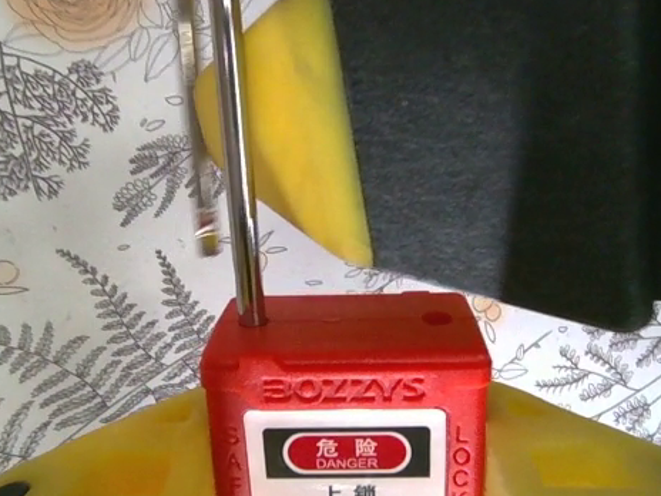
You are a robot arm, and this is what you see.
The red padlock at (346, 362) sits 7.2 cm from the camera.
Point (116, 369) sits 17.3 cm from the camera.
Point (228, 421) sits 7.6 cm from the camera.
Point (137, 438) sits 7.7 cm from the camera.
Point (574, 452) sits 7.2 cm from the camera.
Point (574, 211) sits 6.0 cm from the camera.
